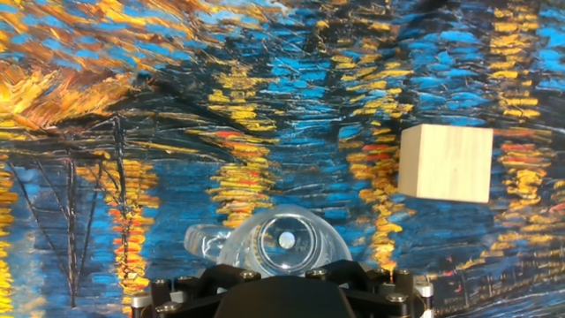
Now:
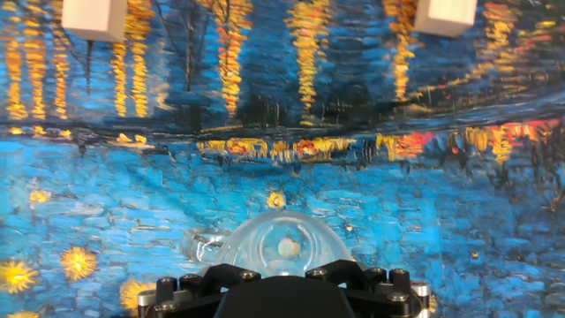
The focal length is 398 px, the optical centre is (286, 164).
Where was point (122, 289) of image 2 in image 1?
out of view
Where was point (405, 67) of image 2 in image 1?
[390, 247]
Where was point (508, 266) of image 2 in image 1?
out of view
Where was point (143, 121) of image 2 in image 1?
out of view
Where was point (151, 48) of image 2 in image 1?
[16, 246]
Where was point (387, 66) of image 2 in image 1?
[364, 251]
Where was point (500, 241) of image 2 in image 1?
out of view
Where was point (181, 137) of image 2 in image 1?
out of view
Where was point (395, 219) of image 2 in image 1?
out of view
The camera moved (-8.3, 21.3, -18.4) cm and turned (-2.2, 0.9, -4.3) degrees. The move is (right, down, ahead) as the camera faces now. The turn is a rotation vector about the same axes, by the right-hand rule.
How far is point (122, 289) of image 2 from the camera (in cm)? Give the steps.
Same point in image 1: out of view, so can't triangulate
Depth ≈ 58.7 cm
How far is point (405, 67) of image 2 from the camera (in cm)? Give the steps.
Same point in image 1: (390, 247)
Lens distortion: small
Without the rotation = (390, 247) rotated by (2.2, -0.9, 4.3) degrees = (377, 238)
Disparity in y = 238 − 67 = 171 px
Pixels from centre = 238 − 164 = 74 px
Depth = (focal length × move down − pixels from centre × move ahead) / disparity = (398 × 21.3 − 74 × (-18.4)) / 171 = (8477.4 − (-1361.6)) / 171 = 9839 / 171 = 57.5 cm
